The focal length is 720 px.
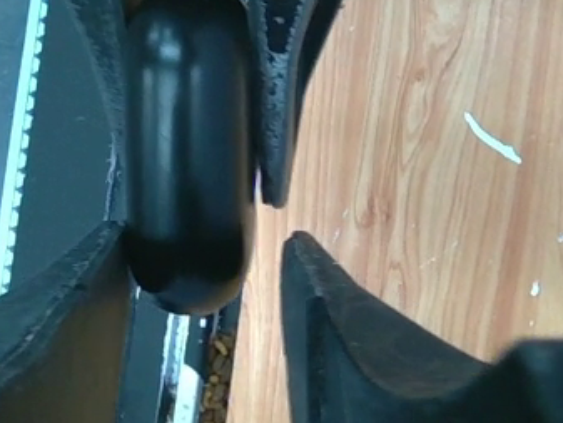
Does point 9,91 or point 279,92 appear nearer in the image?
point 279,92

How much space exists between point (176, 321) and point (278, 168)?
9.56 inches

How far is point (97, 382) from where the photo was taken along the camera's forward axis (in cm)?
11.6

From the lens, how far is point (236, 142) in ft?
0.431

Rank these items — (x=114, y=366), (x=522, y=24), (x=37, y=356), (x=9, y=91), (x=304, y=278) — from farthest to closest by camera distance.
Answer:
(x=9, y=91) → (x=522, y=24) → (x=114, y=366) → (x=304, y=278) → (x=37, y=356)

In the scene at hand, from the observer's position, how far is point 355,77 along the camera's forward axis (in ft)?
1.164

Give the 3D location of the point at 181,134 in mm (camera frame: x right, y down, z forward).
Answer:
(-18, -14, 127)

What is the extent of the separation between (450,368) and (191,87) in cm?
7.1

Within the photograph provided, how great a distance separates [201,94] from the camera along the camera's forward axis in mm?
127

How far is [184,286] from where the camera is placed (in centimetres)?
13.3

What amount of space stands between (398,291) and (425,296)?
0.013 m

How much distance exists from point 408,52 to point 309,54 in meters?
0.210

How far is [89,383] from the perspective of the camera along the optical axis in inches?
4.34

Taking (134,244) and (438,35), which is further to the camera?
(438,35)

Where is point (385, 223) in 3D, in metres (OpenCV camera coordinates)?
(0.049, 0.005, 0.354)

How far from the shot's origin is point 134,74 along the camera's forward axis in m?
0.130

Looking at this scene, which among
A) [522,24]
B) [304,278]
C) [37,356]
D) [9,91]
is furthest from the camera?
[9,91]

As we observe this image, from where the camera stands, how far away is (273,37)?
13.3cm

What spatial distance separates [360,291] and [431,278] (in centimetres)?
24.9

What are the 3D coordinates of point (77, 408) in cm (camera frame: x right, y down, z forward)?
(-2.9, 2.8, 10.3)

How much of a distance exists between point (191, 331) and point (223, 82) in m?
0.266

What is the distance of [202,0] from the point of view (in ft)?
0.421

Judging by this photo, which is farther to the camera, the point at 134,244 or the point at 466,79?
the point at 466,79
